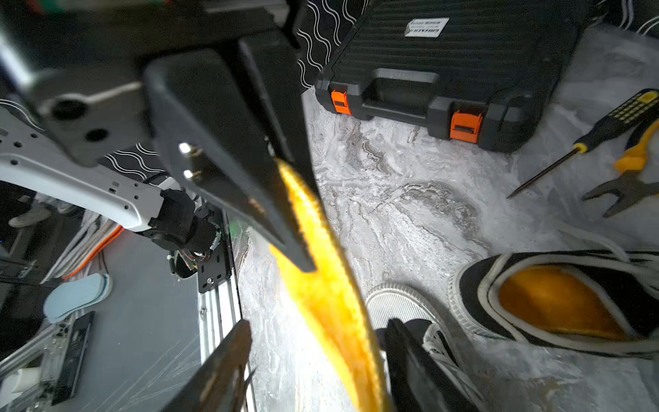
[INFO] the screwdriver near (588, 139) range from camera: 28.8 centimetres.
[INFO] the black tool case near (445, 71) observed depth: 34.4 centimetres.
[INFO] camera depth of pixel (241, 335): 8.3 centimetres.
